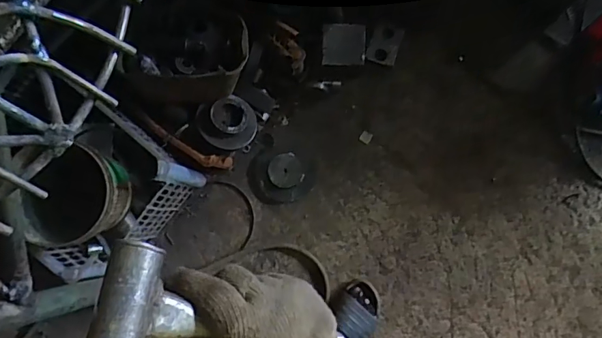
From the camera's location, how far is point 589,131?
1.080m

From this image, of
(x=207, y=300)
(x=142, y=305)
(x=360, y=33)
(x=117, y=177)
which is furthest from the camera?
(x=360, y=33)

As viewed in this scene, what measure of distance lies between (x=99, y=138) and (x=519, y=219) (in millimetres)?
983

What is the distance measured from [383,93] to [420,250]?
38.7 centimetres

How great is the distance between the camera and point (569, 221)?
1.091m

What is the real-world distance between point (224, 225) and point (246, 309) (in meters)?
0.872

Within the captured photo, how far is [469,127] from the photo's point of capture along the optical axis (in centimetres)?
112.4

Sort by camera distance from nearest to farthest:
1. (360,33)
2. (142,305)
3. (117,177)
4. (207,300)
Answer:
(142,305) → (207,300) → (117,177) → (360,33)

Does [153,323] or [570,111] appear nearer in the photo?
[153,323]

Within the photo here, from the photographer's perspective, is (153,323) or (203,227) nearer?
(153,323)

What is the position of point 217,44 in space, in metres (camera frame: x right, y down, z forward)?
(-0.178, -0.265, 1.003)

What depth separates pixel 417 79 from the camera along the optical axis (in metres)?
1.160

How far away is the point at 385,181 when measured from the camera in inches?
44.42

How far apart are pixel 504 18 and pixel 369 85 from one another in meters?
0.341

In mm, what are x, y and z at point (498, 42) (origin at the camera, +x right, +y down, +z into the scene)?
(460, -295, 1097)

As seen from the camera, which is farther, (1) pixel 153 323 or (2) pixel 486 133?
(2) pixel 486 133

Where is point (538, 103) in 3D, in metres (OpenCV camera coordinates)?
(0.541, -0.149, 1.075)

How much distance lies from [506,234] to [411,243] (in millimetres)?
221

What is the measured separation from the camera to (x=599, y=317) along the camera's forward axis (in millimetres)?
1073

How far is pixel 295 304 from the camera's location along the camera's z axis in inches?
12.39

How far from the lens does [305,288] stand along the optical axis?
1.133ft

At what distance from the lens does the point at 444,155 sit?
1.142 metres

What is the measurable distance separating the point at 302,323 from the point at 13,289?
0.496 metres
